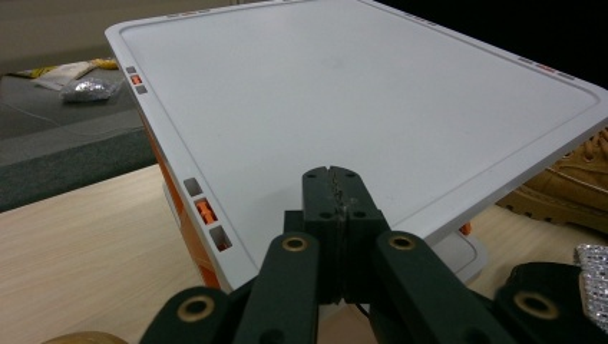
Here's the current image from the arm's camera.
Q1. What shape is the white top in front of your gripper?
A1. Rectangular with rounded corners

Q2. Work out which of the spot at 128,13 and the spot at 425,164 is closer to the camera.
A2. The spot at 425,164.

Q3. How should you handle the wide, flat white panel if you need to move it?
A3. Grip it firmly by its edge and keep it level, moving slowly so that it doesn't tip.

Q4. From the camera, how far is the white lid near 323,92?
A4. 17.7 centimeters.

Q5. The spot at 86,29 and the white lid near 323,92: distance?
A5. 134.7 centimeters.

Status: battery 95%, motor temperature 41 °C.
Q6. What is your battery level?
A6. 95%

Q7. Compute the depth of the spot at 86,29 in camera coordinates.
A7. 113.8 centimeters.

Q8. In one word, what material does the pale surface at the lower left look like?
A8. Wood

